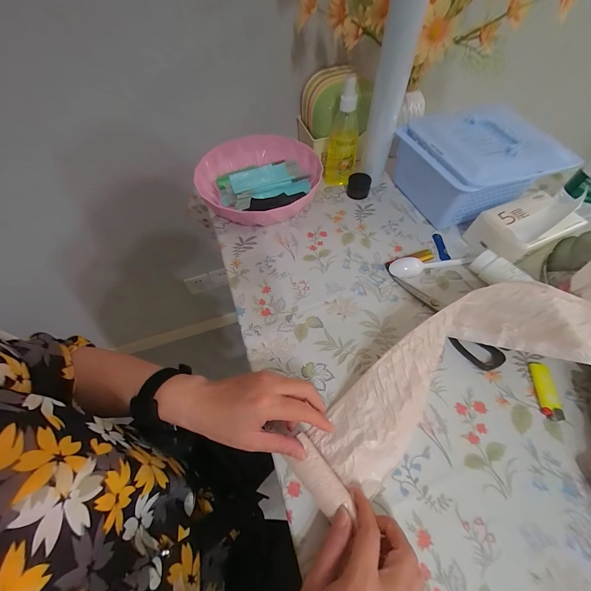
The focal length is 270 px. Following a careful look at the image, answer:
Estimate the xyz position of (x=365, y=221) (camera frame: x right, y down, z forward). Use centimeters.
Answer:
(13.3, -14.0, 50.2)

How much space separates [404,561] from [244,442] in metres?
0.166

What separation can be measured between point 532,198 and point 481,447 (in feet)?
1.280

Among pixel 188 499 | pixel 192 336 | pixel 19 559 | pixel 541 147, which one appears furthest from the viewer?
pixel 192 336

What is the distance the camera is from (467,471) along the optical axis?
29.1 centimetres

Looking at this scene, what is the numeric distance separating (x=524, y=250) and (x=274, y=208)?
0.380 metres

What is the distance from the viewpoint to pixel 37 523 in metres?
0.174

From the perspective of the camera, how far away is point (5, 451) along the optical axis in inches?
6.97

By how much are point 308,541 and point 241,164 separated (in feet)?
2.053

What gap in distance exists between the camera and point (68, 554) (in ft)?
0.604

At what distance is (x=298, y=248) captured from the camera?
474 millimetres

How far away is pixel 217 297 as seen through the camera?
41.07 inches

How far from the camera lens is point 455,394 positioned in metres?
0.335

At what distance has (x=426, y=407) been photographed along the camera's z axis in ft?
1.068

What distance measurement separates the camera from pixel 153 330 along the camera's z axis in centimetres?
109.1

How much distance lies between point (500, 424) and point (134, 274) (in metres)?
0.948

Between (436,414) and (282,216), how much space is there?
1.247 ft

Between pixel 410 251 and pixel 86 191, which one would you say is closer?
pixel 410 251

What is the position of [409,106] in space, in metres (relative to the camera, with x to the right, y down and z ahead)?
(0.229, -0.380, 0.534)

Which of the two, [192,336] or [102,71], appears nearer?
[102,71]

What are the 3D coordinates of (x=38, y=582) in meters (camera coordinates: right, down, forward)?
(-0.161, 0.179, 0.166)

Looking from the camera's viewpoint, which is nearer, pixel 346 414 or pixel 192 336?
pixel 346 414

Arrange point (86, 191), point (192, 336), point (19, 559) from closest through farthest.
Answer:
point (19, 559), point (86, 191), point (192, 336)
